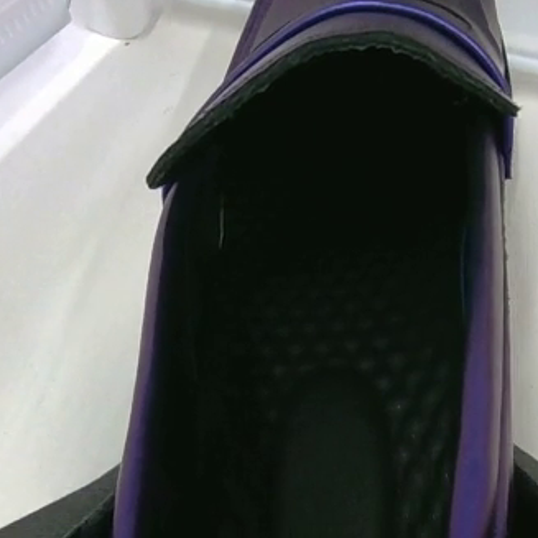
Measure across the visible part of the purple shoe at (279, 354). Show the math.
Physical size ≈ 6.4 cm
Edge pixels: (141, 354), (506, 355)
Size in the image = √((506 - 141)² + (355 - 354)²) = 365 px
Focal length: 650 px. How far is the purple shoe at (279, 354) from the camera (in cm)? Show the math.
Distance = focal length × physical size / size in the image = 650 × 6.4 / 365 = 11.4 cm
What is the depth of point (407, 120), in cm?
16.4
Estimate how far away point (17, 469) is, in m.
0.193
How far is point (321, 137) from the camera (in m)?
0.164
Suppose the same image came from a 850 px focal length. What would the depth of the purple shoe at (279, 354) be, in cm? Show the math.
Distance = focal length × physical size / size in the image = 850 × 6.4 / 365 = 14.9 cm
